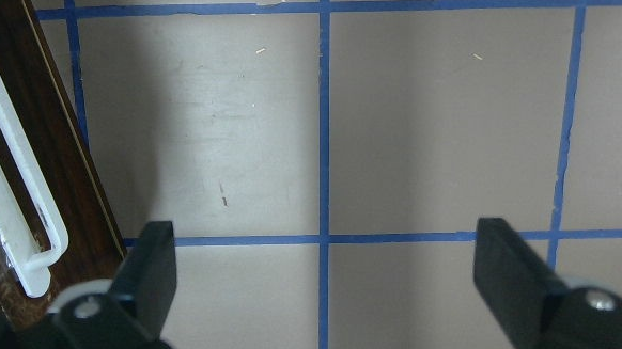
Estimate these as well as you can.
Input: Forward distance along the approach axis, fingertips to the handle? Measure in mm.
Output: Roughly 158 mm.
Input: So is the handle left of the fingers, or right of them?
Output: Left.
